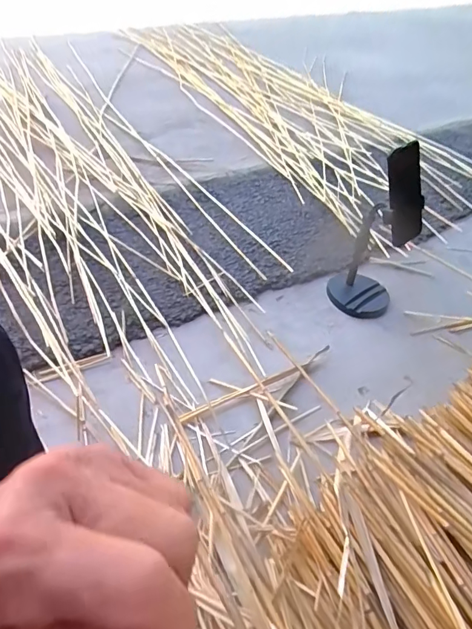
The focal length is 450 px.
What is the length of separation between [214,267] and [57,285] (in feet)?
1.047

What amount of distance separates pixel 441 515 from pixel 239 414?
0.331 metres

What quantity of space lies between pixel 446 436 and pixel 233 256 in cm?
57.9

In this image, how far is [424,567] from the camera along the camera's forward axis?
1.481ft

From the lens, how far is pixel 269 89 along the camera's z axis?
183.5cm

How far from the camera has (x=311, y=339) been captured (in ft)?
2.859

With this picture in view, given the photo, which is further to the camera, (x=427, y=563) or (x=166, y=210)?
(x=166, y=210)

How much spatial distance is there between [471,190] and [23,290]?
1.230 meters

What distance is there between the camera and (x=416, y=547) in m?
0.471

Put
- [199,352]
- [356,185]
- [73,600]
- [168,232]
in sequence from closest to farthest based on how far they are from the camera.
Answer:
1. [73,600]
2. [199,352]
3. [168,232]
4. [356,185]

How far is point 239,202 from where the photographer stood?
1.146 m

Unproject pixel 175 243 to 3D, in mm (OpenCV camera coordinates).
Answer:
(-125, -148, 940)

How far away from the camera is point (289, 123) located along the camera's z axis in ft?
4.969

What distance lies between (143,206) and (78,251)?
0.711 feet

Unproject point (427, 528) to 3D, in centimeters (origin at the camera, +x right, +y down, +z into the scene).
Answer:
(20.0, 22.4, 47.2)

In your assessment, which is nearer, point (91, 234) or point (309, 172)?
point (91, 234)

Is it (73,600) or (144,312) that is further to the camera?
(144,312)

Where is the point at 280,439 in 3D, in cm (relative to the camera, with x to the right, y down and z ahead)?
(6.8, 19.3, 69.4)

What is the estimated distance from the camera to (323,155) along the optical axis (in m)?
1.388

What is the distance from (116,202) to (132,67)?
1237mm

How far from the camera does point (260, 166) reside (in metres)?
1.274

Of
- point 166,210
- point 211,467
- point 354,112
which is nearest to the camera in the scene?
point 211,467

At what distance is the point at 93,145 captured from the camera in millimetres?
1360
